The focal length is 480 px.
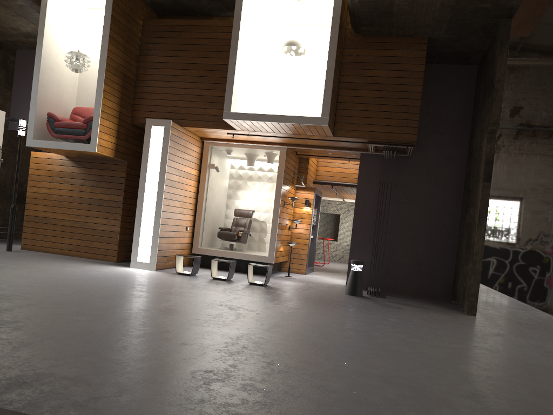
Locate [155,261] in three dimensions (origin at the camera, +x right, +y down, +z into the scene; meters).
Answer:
(-2.47, 0.61, 9.74)

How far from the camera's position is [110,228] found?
34.5 feet

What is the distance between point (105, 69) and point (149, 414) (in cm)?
830

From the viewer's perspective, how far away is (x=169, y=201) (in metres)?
10.0

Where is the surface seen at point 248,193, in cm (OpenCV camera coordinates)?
(-76, -102, 1289)

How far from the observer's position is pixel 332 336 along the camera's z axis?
17.6ft

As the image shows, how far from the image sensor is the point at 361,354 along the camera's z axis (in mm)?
4657

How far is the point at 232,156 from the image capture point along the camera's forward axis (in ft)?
42.1

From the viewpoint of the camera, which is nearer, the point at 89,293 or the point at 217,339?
the point at 217,339

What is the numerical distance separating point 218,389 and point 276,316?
117 inches

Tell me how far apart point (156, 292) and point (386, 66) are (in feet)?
19.9

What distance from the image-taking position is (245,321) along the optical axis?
566 centimetres

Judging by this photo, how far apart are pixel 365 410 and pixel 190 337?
2.00 m

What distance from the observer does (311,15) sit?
32.9ft

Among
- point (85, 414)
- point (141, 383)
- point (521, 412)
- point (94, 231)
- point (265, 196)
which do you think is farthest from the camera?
point (265, 196)

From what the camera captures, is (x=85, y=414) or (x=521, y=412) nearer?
(x=85, y=414)

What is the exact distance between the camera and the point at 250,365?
12.8ft

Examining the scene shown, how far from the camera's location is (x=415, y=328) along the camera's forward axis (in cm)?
641

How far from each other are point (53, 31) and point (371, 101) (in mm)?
6676

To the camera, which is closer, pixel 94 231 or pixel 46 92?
pixel 46 92

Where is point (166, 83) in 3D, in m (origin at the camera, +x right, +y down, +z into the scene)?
(-2.38, -3.18, 10.29)

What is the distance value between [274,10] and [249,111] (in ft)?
6.97

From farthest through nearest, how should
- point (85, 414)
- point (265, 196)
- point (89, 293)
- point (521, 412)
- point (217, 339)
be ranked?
point (265, 196) > point (89, 293) > point (217, 339) > point (521, 412) > point (85, 414)
